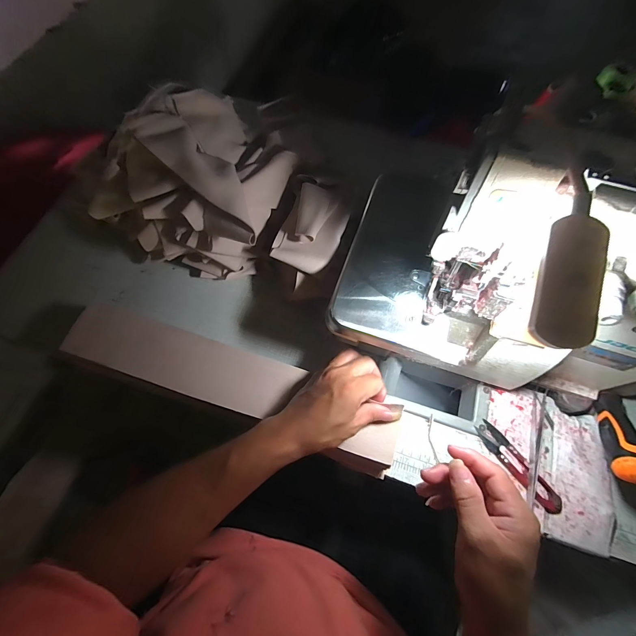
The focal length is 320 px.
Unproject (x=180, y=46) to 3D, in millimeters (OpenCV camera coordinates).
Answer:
(-464, -915, 1080)

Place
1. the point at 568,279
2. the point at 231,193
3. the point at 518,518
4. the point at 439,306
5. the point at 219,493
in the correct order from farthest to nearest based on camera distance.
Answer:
the point at 231,193 > the point at 439,306 > the point at 219,493 > the point at 518,518 > the point at 568,279

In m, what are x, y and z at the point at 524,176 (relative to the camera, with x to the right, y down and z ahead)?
(0.133, -0.092, 0.207)

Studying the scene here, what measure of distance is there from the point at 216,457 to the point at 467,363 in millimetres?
266

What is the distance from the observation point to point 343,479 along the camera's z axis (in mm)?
487

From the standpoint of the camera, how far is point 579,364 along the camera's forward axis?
1.107ft

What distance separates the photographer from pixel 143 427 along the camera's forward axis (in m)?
1.05

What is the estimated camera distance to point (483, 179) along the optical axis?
21.6 centimetres

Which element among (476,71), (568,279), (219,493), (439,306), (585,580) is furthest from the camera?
(476,71)

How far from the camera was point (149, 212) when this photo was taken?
35.1 cm

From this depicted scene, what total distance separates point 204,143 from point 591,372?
0.49 meters

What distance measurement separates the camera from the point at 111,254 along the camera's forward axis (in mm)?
447

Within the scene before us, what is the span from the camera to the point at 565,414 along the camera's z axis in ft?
1.24

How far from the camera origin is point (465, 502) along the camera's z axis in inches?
9.62

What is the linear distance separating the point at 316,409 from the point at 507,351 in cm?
19.2

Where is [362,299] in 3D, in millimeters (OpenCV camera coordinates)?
(43, -19, 315)

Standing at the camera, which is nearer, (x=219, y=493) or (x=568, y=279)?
(x=568, y=279)

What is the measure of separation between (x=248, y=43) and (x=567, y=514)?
6.925ft

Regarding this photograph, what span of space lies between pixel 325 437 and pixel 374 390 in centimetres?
6.3

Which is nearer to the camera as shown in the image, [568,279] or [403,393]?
[568,279]

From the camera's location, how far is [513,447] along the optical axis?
1.175 feet

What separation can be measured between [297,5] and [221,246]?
6.362 ft

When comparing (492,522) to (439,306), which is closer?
(492,522)
